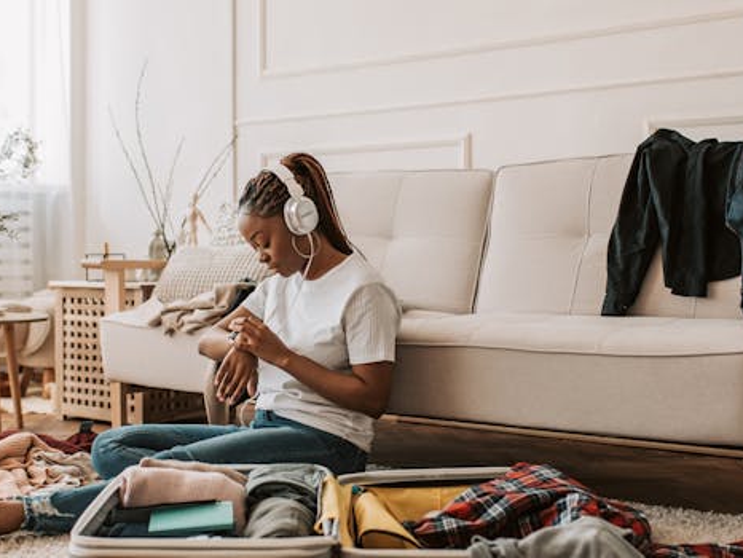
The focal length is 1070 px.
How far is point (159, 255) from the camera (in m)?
4.184
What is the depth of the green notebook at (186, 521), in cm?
167.2
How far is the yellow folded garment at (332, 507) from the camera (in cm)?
166.8
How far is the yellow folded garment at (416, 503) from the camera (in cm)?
190.2
